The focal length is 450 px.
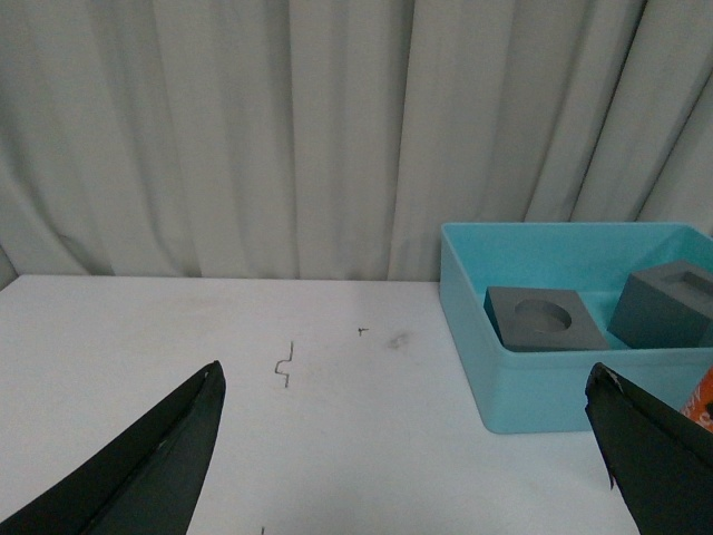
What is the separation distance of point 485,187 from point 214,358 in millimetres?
360

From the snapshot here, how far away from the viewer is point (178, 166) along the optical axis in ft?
1.668

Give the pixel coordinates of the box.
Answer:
(535,390)

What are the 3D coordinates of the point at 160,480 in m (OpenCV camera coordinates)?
(-0.033, 0.035, 0.074)

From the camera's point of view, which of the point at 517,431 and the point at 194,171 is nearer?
the point at 517,431

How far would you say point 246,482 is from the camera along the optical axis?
349mm

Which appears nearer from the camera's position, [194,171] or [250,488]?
[250,488]

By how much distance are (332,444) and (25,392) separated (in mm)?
306

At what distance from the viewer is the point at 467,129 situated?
0.473m

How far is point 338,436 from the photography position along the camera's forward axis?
38.9 cm

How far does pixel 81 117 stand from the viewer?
46.1cm

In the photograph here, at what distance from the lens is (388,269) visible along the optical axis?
0.593 meters

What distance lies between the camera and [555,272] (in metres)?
0.566

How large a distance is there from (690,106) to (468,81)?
0.250 meters

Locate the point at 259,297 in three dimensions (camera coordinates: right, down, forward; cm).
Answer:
(-12.5, 3.0, 57.1)

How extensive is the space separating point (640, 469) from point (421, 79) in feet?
1.389

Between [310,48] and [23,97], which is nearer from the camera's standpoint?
[310,48]

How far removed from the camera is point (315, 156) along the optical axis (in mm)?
489
